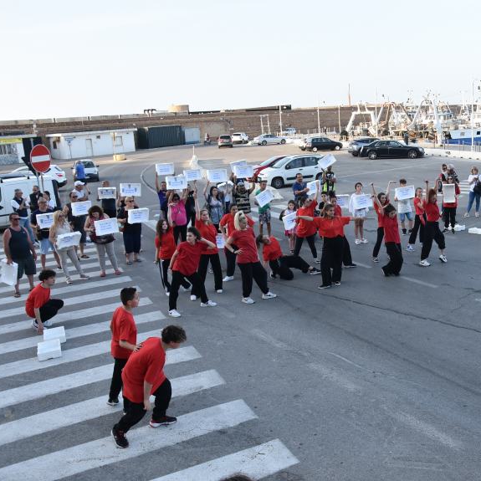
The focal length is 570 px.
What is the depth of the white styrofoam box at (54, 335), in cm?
893.0
